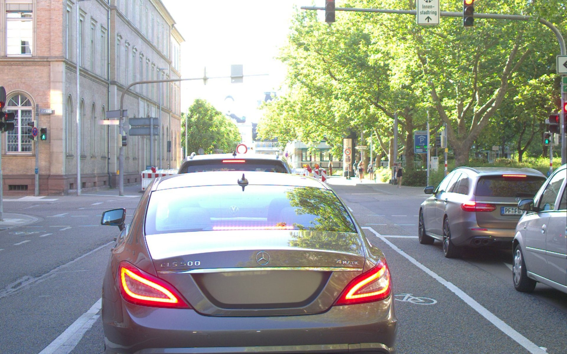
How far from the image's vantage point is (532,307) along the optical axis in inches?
427

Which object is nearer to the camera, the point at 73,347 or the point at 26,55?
the point at 73,347

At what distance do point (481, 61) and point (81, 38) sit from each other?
2075 cm

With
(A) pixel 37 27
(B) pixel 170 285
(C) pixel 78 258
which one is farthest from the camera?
(A) pixel 37 27

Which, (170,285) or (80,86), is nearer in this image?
(170,285)

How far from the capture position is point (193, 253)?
5702 mm

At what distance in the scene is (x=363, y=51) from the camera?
217 ft

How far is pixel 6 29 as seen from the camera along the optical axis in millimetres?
44319

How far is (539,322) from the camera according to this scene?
9.85 metres

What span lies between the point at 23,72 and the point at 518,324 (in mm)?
37704

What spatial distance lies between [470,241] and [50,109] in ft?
103

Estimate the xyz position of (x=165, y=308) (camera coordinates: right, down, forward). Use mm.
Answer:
(-656, 755, 5697)

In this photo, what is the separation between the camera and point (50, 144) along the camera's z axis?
44383mm

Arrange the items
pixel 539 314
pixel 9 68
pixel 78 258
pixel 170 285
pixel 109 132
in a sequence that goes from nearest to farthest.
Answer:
pixel 170 285 < pixel 539 314 < pixel 78 258 < pixel 9 68 < pixel 109 132

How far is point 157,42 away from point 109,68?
18.5 metres

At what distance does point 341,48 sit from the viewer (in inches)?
2781

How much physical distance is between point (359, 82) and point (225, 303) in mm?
62779

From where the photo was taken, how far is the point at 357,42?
66.2 m

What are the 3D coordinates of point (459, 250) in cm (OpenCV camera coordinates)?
(284, 123, 1612)

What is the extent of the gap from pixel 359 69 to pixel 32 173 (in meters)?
28.3

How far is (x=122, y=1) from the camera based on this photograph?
56.6 metres

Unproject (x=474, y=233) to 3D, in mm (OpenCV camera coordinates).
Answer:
(2937, 915, 15412)

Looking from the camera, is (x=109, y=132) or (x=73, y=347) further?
(x=109, y=132)
